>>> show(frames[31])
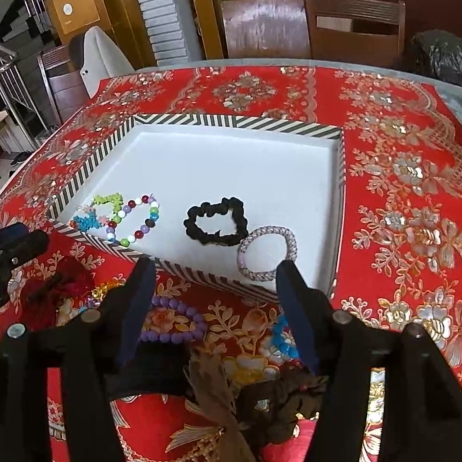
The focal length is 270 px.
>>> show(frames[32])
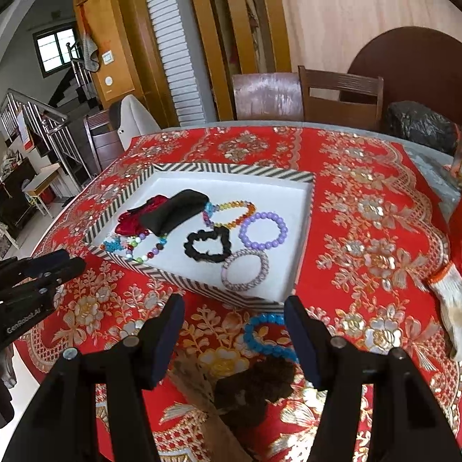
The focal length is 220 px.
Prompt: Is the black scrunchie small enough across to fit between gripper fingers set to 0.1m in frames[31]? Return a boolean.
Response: True

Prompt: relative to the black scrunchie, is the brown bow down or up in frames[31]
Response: Down.

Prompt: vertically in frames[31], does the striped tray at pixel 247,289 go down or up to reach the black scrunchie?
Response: Up.

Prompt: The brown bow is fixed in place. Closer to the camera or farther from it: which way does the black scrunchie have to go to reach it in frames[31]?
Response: Closer.

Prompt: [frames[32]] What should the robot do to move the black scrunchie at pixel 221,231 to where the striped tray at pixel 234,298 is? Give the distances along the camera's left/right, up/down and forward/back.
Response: 0.018m right / 0.072m down / 0.080m back.

